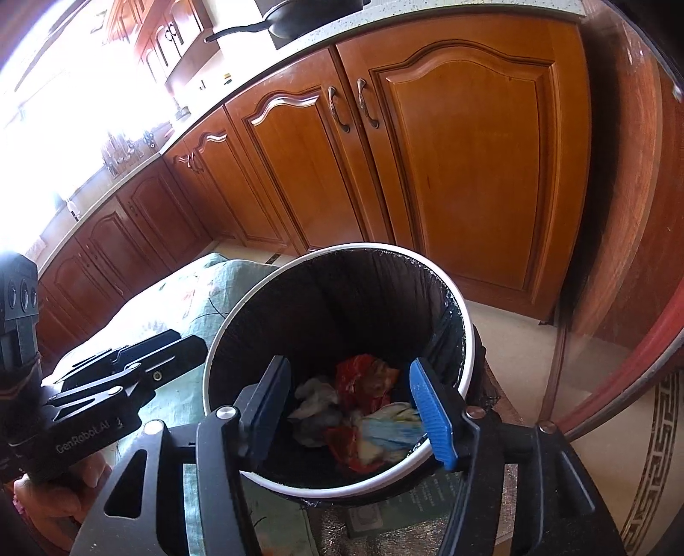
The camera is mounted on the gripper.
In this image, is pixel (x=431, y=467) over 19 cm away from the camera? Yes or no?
no
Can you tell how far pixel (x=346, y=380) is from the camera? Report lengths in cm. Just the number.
28.9
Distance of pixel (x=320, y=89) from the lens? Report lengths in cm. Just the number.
44.3
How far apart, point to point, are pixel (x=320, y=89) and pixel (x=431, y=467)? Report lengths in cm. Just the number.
63.8
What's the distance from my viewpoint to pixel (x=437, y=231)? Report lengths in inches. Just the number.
23.4
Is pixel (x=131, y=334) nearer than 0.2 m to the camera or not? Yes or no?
no
